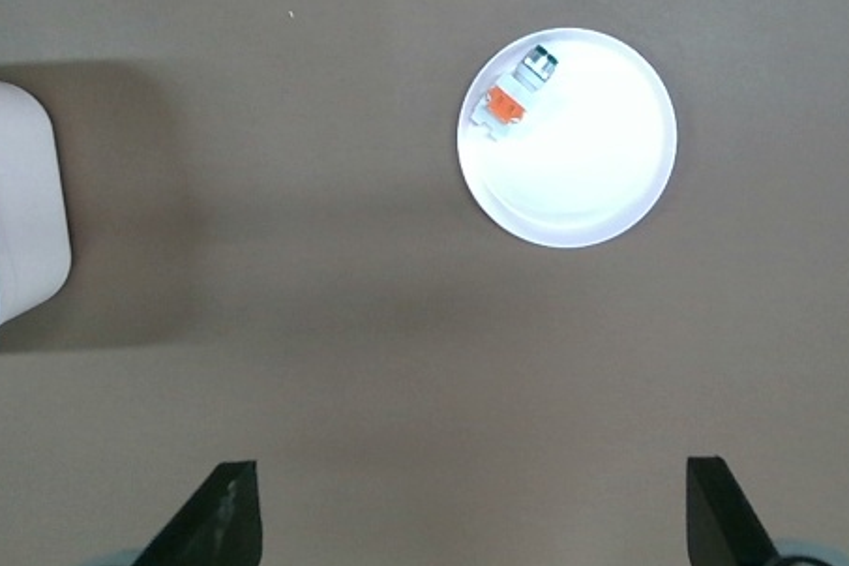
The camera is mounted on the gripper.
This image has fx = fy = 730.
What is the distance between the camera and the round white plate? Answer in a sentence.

The distance between the camera and the round white plate comes out to 62.4 cm.

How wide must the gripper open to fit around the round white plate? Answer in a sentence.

The breadth of the round white plate is about 18.4 cm.

